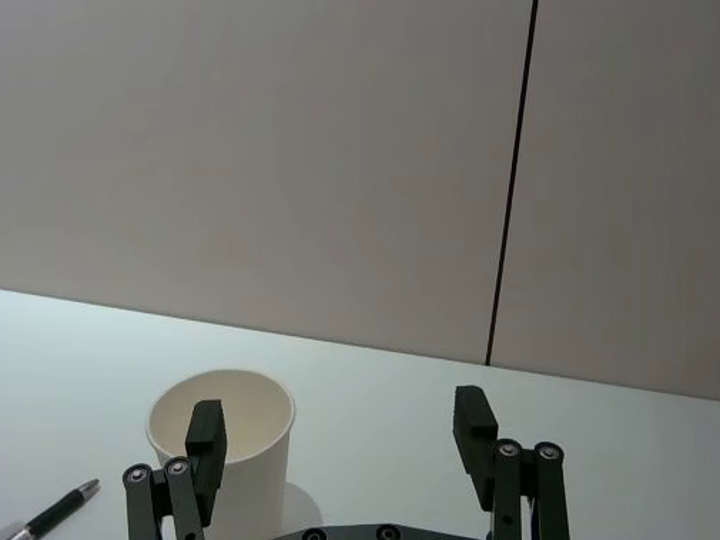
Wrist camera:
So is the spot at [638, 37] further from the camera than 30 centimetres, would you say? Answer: yes
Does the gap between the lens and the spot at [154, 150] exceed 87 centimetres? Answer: no
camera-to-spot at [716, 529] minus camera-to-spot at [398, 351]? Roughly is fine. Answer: -18 centimetres
